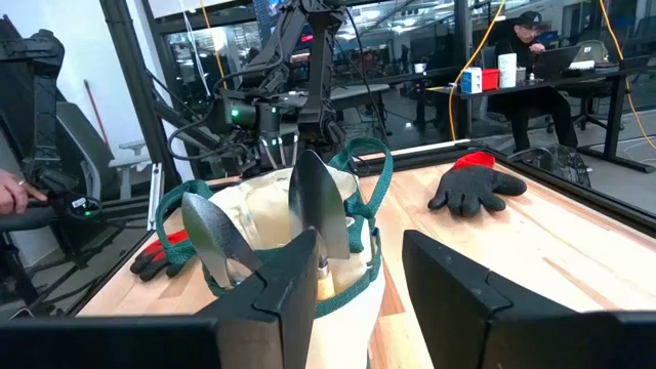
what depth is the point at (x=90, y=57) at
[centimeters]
333 centimeters.

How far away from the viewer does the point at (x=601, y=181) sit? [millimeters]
It's roughly 2669 millimeters from the lens.

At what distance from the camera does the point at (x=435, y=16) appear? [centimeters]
Approximately 364 centimeters.

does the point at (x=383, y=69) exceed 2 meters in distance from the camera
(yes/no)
yes

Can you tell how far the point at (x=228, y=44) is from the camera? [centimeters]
Somewhere near 346 centimeters.

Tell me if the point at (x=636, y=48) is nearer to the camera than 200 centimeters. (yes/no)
no

